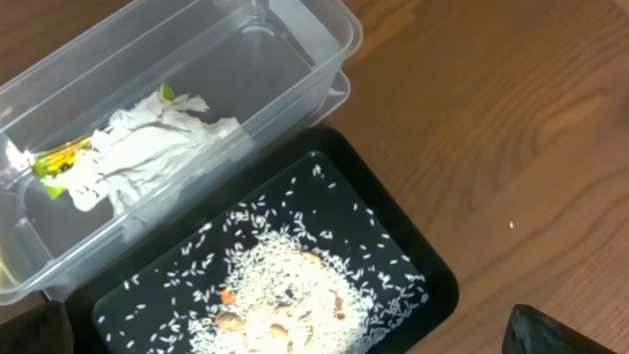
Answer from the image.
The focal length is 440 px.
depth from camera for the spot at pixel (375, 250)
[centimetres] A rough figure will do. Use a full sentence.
From the viewpoint of this photo, the spot at pixel (375, 250) is 39 cm away.
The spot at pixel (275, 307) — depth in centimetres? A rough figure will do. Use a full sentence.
The estimated depth of the spot at pixel (275, 307) from the camera is 37 cm.
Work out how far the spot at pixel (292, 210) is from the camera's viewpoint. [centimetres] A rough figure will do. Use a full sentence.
Relative to the camera, the spot at pixel (292, 210) sits at a depth of 40 cm.
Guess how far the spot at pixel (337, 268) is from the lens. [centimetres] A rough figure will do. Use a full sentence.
Looking through the camera, the spot at pixel (337, 268) is about 39 cm away.
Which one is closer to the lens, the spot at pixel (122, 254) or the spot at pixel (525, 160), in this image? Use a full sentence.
Of the two, the spot at pixel (122, 254) and the spot at pixel (525, 160), the one nearest the camera is the spot at pixel (122, 254).
